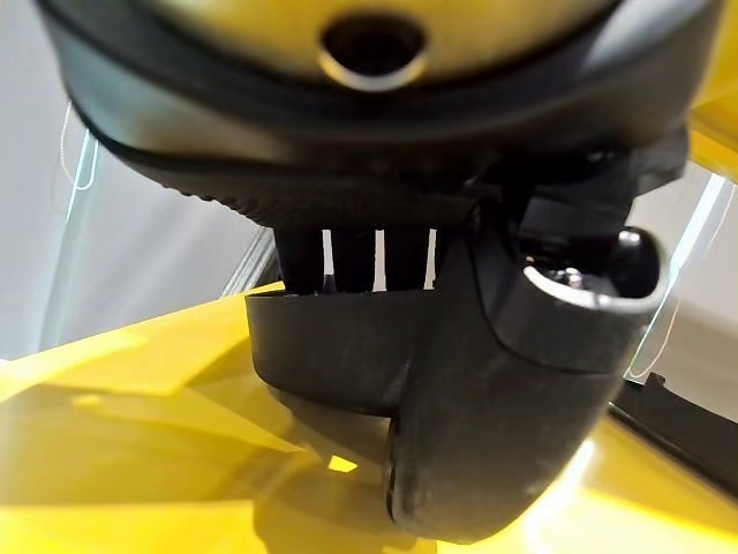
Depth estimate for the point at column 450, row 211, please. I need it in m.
That's 0.07 metres.
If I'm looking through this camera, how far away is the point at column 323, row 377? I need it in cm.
Around 9 centimetres.
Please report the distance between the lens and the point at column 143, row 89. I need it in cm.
5 centimetres from the camera.
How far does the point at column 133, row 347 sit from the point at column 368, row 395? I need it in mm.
Estimated: 97 millimetres.
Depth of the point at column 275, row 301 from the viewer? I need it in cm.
Close to 10 centimetres.
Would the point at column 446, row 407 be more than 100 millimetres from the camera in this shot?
Nope.
